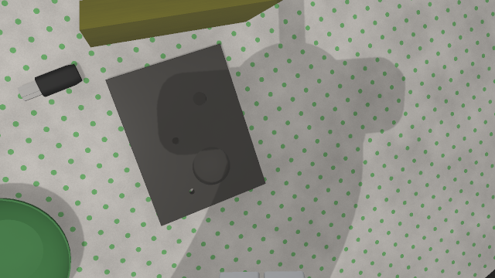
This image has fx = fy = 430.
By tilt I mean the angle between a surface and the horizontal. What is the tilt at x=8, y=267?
About 0 deg
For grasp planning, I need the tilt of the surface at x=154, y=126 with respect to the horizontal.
About 0 deg
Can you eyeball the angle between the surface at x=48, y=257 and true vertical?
About 55 deg
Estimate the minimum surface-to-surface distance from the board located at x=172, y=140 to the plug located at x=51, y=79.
About 1.8 cm
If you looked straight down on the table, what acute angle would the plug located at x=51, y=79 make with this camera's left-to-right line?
About 23 deg
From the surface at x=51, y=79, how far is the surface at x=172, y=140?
About 10.9 cm
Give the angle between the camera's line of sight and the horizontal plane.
About 73 deg
